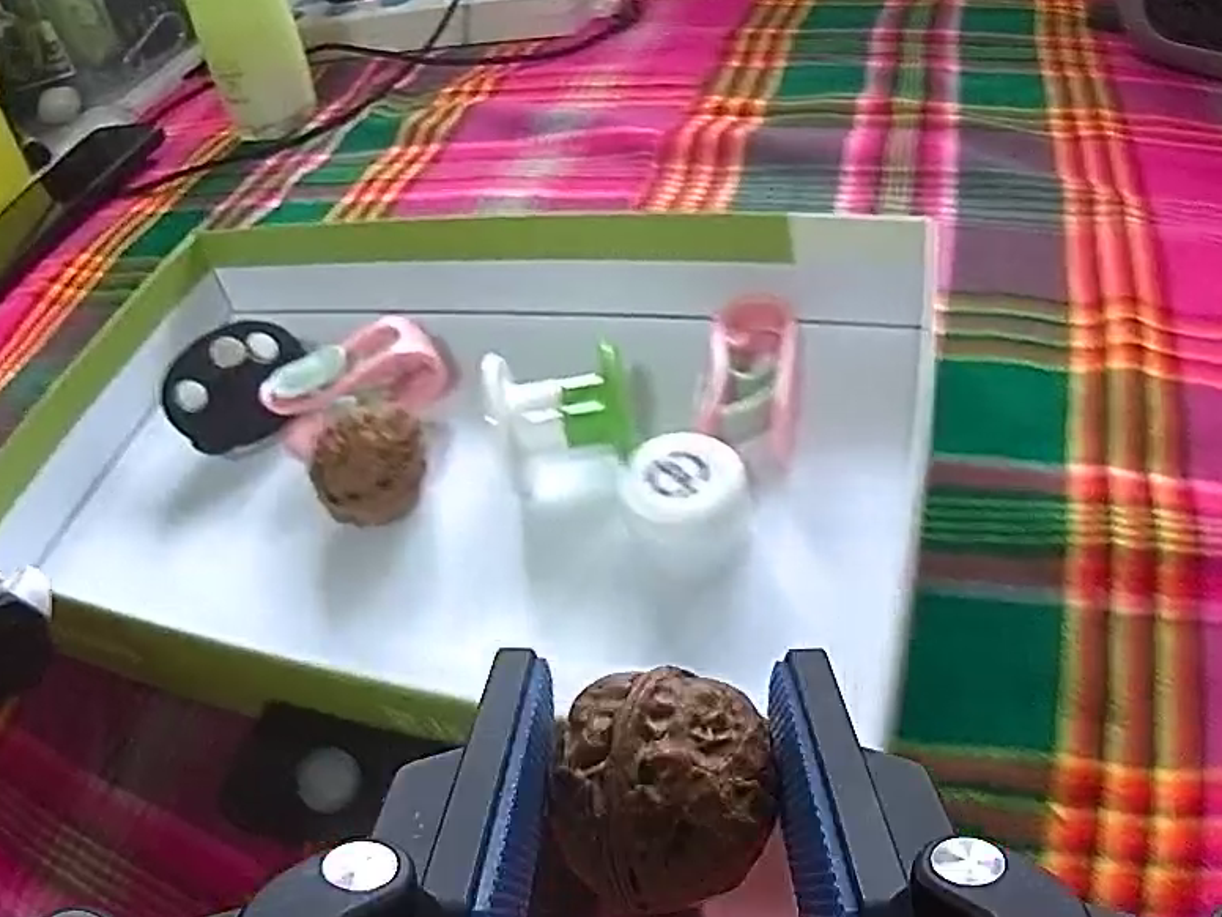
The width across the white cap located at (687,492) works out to 2.7 cm.
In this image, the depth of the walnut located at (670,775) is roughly 10.2 cm.
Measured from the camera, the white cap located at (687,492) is 20.1 cm away.
